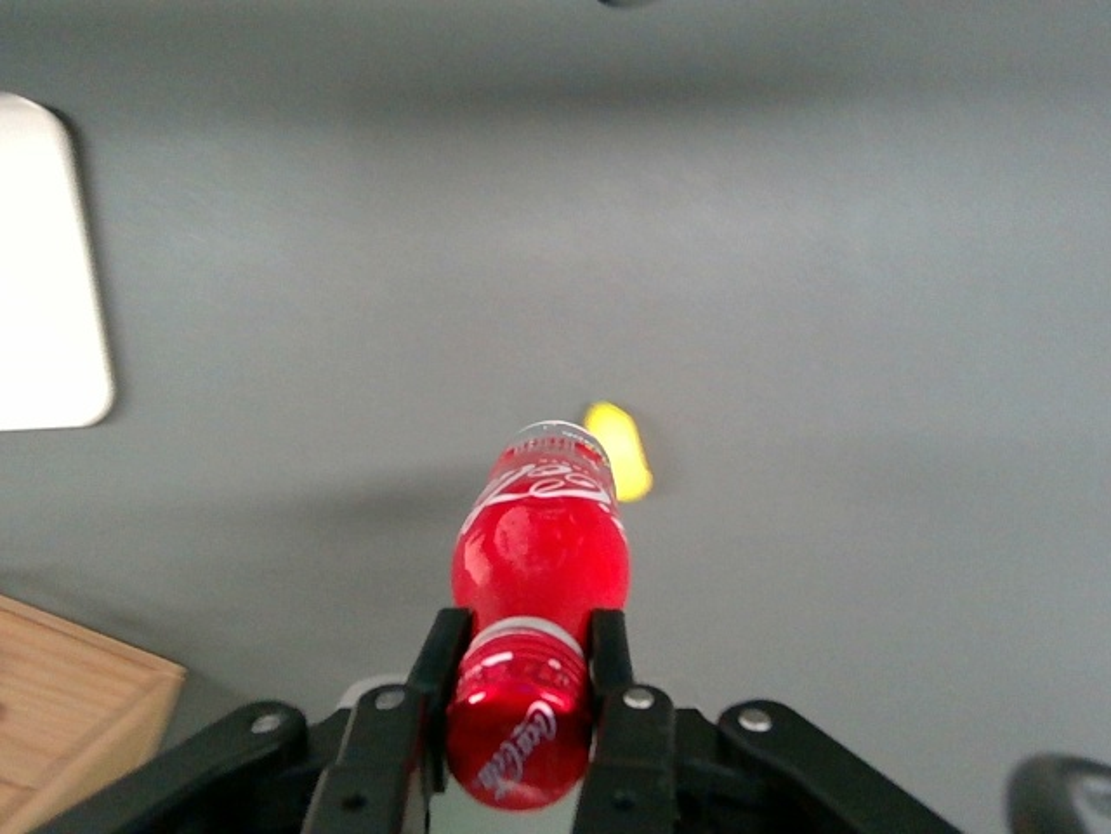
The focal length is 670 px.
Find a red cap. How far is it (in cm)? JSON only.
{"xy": [518, 713], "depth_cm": 11.1}
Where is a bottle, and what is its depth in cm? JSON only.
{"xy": [542, 548], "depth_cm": 15.7}
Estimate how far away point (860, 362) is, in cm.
59.0
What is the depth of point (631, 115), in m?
0.55
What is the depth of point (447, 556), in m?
0.61
